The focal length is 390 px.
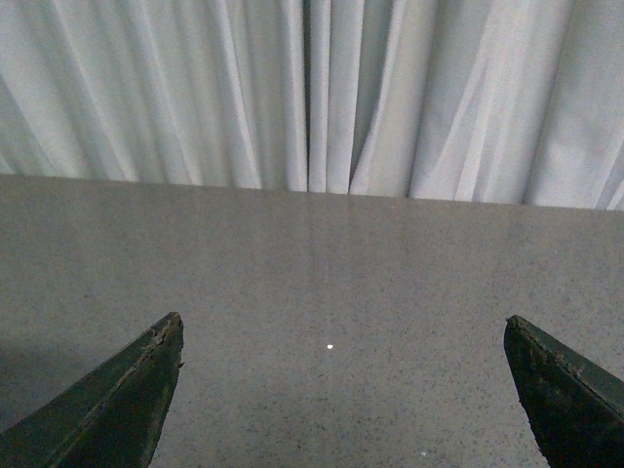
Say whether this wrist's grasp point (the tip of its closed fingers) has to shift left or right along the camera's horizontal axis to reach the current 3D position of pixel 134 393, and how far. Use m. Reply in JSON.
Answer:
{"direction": "left", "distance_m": 0.043}

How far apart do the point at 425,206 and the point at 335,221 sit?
0.15m

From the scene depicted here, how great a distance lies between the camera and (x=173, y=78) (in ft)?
2.10

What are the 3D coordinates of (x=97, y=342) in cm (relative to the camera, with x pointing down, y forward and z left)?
(11.1, 41.0, 22.8)

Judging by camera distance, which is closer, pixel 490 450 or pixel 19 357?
pixel 490 450

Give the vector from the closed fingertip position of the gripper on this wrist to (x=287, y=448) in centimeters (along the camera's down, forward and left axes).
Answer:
(14.6, 20.9, 2.8)

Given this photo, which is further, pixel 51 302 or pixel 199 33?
pixel 199 33

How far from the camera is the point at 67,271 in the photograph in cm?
51.7

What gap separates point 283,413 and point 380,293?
0.615 feet

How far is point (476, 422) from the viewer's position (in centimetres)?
32.2

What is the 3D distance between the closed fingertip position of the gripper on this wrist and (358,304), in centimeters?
35.6

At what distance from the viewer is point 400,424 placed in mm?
323

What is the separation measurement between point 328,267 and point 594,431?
0.44 meters

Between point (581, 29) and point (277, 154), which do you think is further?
point (277, 154)

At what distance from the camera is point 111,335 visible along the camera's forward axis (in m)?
0.42

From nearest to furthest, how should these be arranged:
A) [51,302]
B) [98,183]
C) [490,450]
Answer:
[490,450] → [51,302] → [98,183]

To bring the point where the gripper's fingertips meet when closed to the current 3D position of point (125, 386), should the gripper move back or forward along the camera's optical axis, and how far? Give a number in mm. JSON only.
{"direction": "back", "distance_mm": 28}

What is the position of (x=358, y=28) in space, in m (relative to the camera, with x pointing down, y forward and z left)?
(-0.278, 0.511, -0.061)

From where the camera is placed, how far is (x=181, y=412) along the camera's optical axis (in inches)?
13.27

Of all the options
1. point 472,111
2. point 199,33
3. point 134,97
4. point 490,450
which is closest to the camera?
point 490,450

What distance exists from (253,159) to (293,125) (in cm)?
10.9

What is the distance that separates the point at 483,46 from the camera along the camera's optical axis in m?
0.48

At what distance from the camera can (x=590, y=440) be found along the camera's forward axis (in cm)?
7.2

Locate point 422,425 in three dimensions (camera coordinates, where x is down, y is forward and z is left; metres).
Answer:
(0.156, 0.322, -0.092)

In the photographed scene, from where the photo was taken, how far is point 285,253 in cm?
54.4

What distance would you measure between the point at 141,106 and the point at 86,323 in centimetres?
42.0

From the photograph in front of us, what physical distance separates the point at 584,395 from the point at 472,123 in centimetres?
54.5
